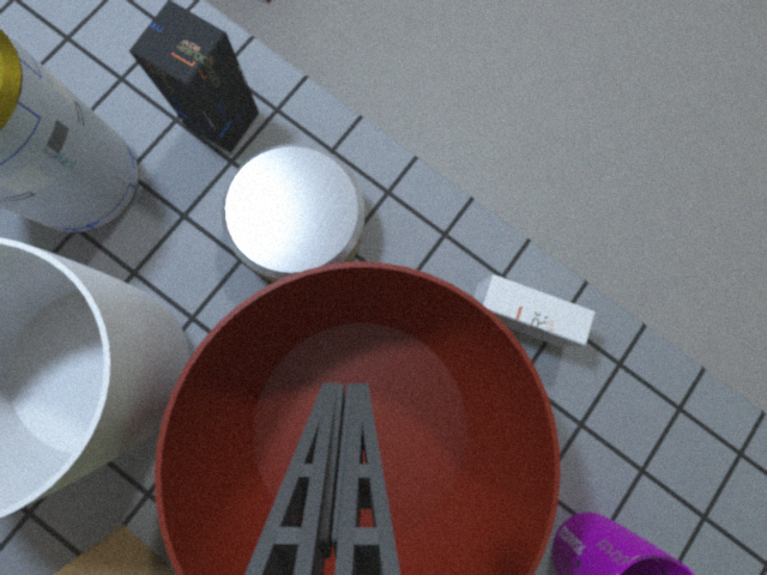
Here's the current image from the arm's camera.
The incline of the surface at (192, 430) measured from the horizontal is 81 degrees.
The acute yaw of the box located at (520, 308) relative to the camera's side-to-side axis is 20 degrees.
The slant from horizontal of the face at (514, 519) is 81 degrees.
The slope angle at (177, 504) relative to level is 87 degrees.
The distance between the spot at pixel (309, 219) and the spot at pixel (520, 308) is 135mm.
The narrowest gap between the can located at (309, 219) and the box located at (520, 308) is 82mm.
